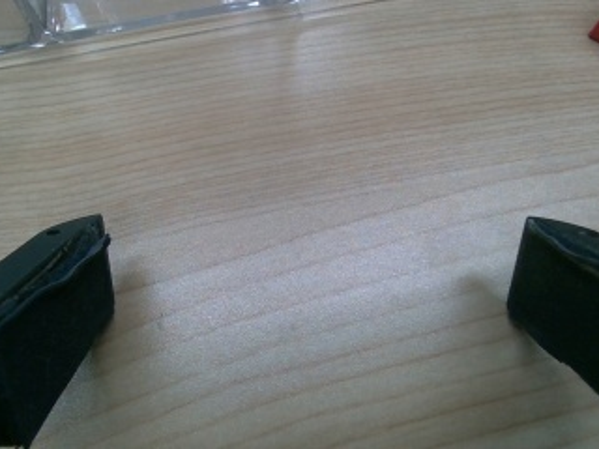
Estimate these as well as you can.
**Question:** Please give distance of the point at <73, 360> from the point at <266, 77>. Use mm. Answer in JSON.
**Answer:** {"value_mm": 94}

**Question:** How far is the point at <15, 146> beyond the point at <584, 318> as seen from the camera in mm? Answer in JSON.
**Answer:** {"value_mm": 37}

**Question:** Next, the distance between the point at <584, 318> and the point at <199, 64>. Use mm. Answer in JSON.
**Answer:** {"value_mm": 116}

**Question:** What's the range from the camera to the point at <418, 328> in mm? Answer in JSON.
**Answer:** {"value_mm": 95}

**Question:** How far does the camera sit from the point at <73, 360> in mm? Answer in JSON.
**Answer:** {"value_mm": 69}

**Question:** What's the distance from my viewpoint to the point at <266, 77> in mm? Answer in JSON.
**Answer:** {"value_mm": 125}

